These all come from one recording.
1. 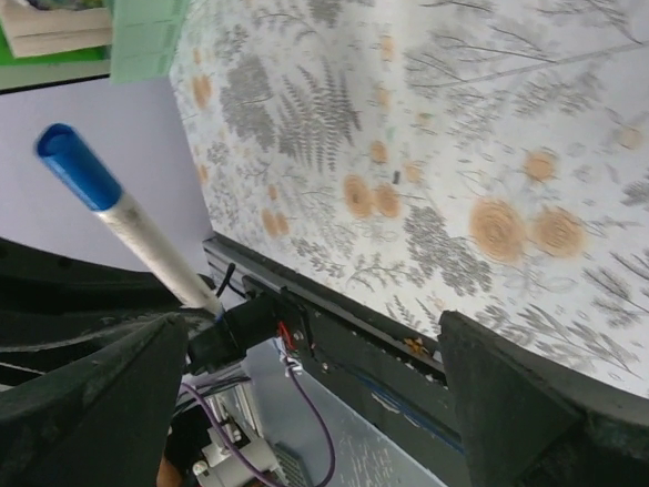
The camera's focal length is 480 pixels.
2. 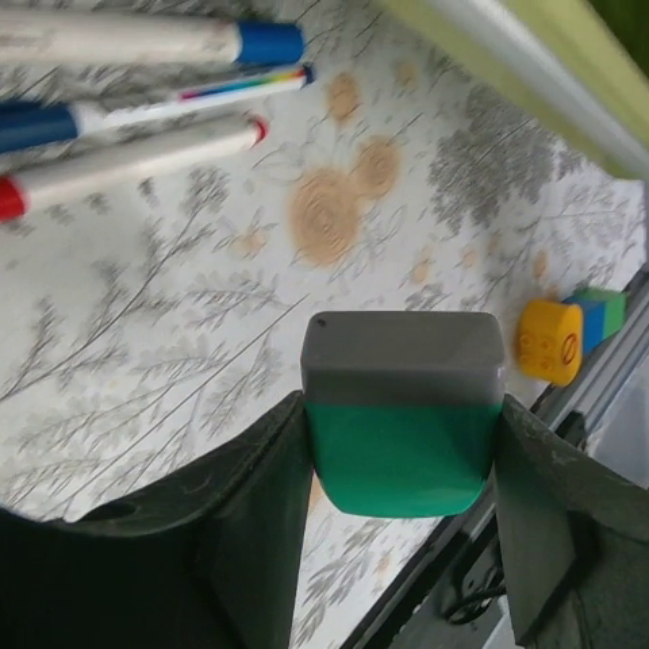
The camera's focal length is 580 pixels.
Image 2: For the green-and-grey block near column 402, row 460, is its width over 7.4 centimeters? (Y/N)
N

